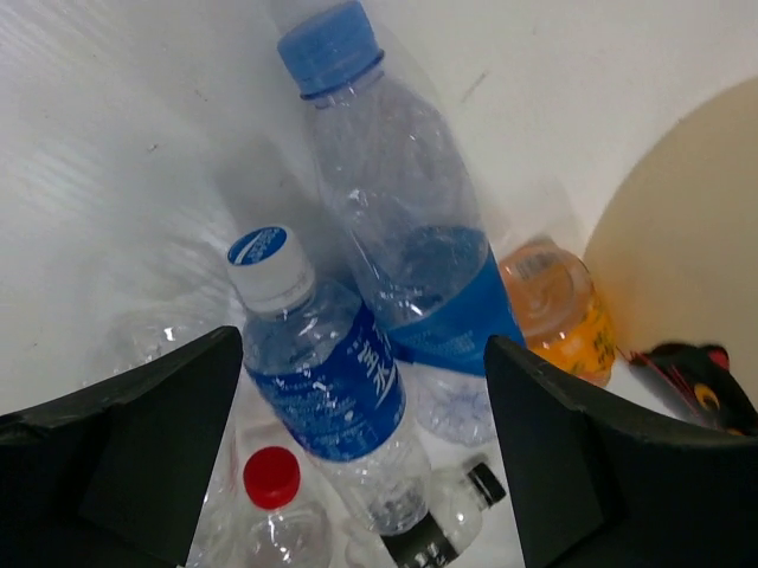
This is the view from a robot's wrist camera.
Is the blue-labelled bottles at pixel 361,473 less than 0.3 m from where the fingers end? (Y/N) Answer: Y
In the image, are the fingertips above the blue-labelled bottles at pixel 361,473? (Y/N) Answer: Y
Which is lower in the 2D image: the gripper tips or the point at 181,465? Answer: the point at 181,465
